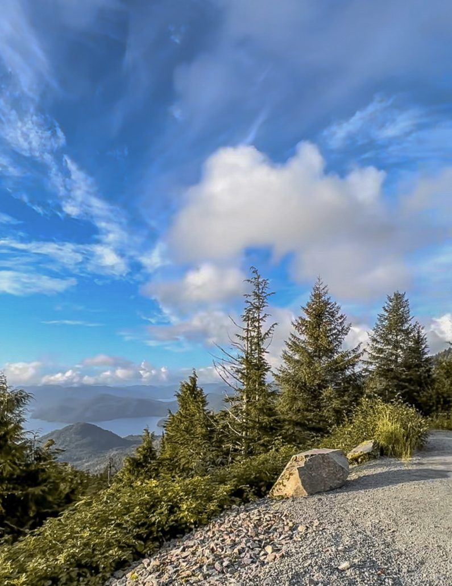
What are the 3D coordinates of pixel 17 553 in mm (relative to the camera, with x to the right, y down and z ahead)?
(-1973, 2472, 3654)

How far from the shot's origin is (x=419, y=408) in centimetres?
1616

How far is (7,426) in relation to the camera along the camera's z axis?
19.4 ft

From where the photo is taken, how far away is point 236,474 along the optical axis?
5383 millimetres

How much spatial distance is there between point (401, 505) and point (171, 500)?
2.72 metres

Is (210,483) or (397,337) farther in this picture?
(397,337)

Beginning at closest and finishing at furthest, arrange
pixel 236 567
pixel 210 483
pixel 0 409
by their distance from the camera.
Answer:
pixel 236 567, pixel 210 483, pixel 0 409

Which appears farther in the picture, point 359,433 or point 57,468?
point 359,433

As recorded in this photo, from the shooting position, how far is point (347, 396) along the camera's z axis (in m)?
14.1

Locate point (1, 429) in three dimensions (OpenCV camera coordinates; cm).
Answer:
(-339, 207, 582)

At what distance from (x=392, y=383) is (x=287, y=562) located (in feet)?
51.9

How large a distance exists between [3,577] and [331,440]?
6479mm

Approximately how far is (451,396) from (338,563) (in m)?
15.3

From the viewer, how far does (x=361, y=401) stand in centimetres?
1095

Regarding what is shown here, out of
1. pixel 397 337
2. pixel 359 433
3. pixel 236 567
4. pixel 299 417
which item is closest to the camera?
pixel 236 567

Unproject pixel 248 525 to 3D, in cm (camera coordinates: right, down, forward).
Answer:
(23, 240, 398)

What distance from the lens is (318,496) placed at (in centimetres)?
484

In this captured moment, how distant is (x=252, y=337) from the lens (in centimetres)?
1233

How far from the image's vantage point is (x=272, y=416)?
39.1ft

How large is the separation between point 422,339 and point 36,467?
17.7 metres

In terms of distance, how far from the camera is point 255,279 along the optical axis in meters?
12.9

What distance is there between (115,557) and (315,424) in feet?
37.4

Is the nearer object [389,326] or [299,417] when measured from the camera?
[299,417]
